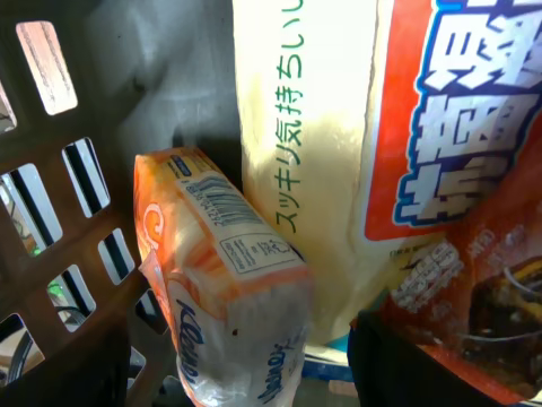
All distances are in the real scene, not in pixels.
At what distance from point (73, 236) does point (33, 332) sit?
0.030 meters

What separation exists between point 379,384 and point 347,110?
0.055m

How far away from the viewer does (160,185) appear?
99 millimetres

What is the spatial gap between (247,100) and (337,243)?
0.132ft

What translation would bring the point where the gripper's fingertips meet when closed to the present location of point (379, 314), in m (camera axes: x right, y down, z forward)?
(0.038, -0.005, 0.003)

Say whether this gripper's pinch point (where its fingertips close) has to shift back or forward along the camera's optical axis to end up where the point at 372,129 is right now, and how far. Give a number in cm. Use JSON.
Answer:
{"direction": "back", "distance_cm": 1.8}

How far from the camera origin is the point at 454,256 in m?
0.086

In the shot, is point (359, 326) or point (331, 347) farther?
point (331, 347)

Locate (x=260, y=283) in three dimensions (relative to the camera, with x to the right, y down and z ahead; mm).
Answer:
(-2, 16, 74)

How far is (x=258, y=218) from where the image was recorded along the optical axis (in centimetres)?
9.1

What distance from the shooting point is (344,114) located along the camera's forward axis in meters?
0.077

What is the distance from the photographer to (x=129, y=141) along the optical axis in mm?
123

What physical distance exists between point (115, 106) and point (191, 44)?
33 mm

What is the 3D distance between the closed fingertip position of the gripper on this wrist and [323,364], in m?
0.049

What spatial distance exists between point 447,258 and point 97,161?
105mm

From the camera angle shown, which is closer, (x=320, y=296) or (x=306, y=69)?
(x=306, y=69)

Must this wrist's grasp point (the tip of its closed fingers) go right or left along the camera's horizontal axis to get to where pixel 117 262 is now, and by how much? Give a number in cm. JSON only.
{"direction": "left", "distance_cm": 4.7}

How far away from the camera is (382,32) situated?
6.9 cm

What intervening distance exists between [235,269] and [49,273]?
0.065 metres

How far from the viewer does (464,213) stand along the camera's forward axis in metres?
0.088

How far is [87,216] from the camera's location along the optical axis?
11.5cm

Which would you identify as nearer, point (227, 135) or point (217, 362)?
point (217, 362)

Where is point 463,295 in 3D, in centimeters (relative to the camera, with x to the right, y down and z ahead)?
(4.2, 2.0, 8.5)

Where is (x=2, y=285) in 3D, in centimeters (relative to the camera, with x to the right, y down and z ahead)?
(-7.1, 2.2, 9.0)

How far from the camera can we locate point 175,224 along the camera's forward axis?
0.292 ft
